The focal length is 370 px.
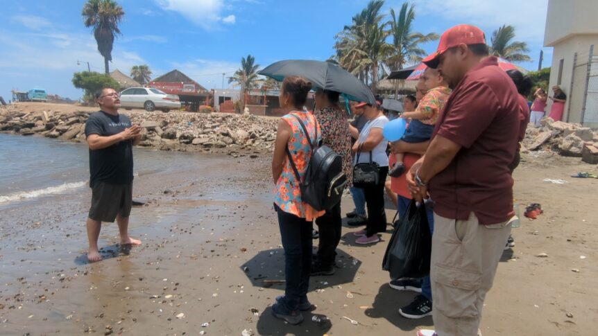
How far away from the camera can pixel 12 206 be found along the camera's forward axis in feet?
25.0

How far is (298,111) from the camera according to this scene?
3.04 metres

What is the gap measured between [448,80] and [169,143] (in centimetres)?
1878

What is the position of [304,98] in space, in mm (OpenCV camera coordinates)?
(43, -567, 3057)

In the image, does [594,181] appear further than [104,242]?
Yes

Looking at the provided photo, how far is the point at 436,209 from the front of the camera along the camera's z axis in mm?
2068

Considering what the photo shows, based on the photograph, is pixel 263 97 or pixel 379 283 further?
pixel 263 97

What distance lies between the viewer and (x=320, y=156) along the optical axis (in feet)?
9.58

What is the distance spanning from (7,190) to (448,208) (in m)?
11.3

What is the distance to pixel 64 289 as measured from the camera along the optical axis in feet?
11.9

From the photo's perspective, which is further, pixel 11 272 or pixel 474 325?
pixel 11 272

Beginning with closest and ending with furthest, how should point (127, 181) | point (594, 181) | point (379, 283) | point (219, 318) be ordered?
point (219, 318)
point (379, 283)
point (127, 181)
point (594, 181)

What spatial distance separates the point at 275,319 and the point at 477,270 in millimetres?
1692

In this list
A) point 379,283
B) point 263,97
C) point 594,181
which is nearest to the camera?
point 379,283

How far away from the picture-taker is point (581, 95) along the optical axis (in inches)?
515

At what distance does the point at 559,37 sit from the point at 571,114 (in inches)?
142

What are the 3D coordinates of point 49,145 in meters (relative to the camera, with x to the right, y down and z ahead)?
(-13.45, -1.20, 20.17)

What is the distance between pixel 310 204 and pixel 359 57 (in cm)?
3363

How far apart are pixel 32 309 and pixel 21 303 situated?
0.21 metres

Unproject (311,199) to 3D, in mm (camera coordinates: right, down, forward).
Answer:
(98, 239, 2861)

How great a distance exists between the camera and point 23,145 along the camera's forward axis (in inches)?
796

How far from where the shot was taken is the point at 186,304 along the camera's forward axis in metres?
3.29

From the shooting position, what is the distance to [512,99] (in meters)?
1.86
